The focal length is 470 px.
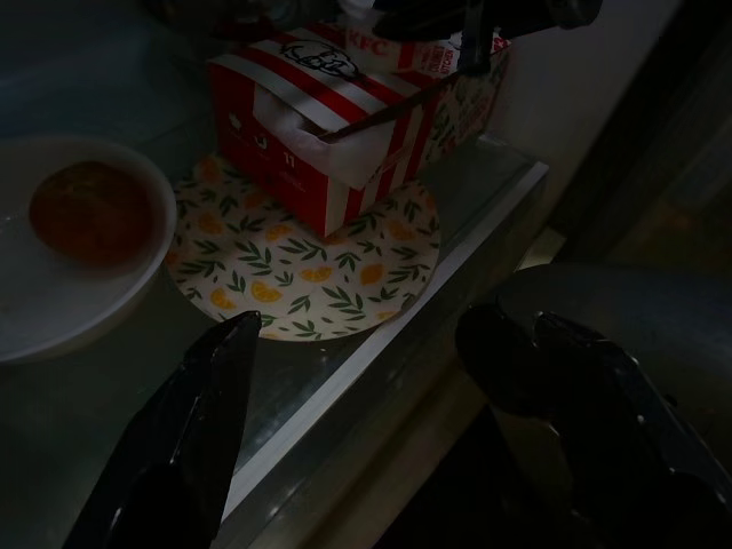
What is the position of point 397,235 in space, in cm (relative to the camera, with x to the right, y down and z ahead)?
(1.9, -2.4, 32.2)

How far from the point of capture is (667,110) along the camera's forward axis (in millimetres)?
315

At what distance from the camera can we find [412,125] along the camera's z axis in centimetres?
29.0

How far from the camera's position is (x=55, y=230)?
248mm

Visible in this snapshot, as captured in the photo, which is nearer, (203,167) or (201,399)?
(201,399)

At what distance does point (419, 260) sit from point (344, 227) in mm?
56

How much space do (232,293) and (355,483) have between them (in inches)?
10.75

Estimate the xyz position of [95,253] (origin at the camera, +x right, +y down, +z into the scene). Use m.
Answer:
(-0.151, -0.009, 0.256)

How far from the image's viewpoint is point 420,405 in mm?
521

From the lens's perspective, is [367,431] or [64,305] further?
[367,431]

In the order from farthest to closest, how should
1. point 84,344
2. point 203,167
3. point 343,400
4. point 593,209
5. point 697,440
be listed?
1. point 593,209
2. point 203,167
3. point 343,400
4. point 84,344
5. point 697,440

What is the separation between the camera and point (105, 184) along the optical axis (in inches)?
10.31

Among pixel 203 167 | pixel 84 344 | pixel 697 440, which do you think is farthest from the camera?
pixel 203 167

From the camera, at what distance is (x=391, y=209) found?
0.335 meters

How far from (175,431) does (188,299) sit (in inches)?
8.52

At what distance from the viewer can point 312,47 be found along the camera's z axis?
0.951ft

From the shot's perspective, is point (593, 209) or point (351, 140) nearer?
point (351, 140)

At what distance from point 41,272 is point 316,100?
0.180m

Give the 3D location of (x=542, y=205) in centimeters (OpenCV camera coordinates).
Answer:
(15.6, -5.9, 42.2)

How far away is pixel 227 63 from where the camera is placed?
272 millimetres

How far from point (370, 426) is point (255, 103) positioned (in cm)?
31.0

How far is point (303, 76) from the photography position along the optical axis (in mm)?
269

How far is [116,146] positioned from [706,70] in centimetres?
36.3
